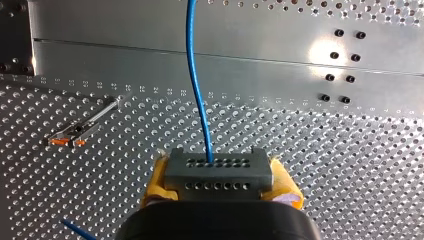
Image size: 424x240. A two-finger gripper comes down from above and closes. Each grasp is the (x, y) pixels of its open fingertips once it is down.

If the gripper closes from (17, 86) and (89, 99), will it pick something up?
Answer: No

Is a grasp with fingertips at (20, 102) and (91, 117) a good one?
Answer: No

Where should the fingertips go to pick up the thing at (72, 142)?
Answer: [[45, 131], [108, 132]]

